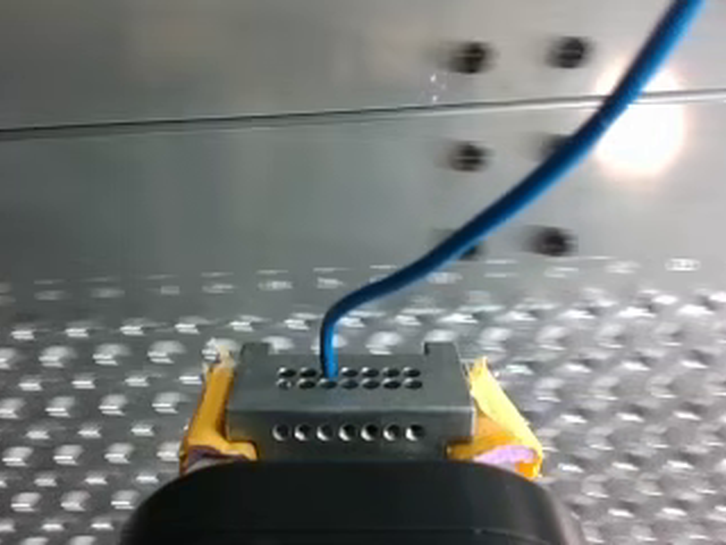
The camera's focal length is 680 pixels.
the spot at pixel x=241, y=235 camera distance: 9 in
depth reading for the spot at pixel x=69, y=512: 10 in
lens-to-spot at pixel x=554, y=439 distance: 10 in
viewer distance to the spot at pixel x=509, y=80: 9 in
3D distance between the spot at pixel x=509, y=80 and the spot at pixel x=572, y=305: 3 in
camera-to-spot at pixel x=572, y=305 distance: 9 in
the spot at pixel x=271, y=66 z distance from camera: 9 in
